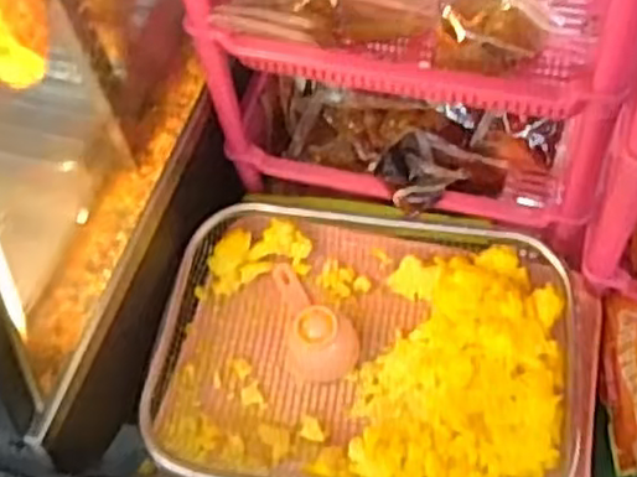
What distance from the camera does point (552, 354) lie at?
23.54 inches

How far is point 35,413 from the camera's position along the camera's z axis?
0.51 metres

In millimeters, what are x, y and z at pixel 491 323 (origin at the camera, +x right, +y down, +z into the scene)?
(123, 60, 600)

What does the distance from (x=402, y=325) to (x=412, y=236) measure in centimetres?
7.0

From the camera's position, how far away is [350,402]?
0.63m

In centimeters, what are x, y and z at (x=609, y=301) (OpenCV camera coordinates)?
(22.0, 4.7, 63.5)

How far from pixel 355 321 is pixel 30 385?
25.7 centimetres

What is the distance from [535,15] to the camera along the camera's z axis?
550 mm

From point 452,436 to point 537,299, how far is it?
0.12 meters

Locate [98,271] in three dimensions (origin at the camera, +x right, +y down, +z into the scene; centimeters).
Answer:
(-14.4, 2.1, 56.0)

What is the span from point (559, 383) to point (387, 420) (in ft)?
0.40

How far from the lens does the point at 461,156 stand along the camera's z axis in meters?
0.70

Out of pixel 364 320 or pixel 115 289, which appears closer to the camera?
pixel 115 289

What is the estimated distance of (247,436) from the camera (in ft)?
2.03

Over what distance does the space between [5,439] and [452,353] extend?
295 millimetres

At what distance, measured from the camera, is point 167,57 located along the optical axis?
1.981 feet

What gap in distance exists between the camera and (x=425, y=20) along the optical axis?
567 millimetres

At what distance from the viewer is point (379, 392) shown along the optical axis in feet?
2.06

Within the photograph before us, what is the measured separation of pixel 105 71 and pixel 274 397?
26.9 centimetres
